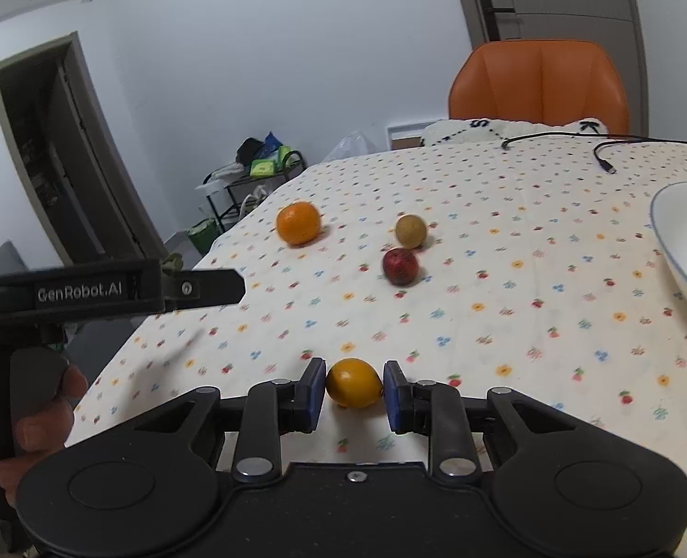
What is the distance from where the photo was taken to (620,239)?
0.651 feet

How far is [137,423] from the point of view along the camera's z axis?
0.07m

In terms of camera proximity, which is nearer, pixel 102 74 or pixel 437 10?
pixel 437 10

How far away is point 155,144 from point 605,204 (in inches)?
104.31

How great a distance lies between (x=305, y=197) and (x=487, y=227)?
0.811ft

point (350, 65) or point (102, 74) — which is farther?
point (102, 74)

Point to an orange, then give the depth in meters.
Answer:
(299,223), 0.311 meters

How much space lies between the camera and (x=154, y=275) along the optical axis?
4.39 inches

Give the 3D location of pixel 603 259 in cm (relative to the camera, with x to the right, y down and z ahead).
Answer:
(17.8, -1.5, 19.1)

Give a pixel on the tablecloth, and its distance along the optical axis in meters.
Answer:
[509, 265], 0.215 meters

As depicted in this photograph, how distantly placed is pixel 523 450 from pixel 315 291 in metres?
0.21

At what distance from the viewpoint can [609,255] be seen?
191 mm

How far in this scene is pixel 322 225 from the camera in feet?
1.14

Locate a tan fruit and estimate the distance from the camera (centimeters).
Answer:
(411, 230), 25.6 centimeters

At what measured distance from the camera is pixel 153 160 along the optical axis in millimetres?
2233

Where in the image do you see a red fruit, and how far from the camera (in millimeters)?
[401, 267], 225 millimeters

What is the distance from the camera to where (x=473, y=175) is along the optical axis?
353 millimetres

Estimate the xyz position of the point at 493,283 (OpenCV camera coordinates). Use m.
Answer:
(0.096, 0.003, 0.208)

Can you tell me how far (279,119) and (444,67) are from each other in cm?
92.7

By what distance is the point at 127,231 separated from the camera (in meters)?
2.45

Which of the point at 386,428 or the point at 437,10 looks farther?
the point at 437,10

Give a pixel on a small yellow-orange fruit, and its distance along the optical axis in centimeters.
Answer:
(354,382), 13.2 centimeters
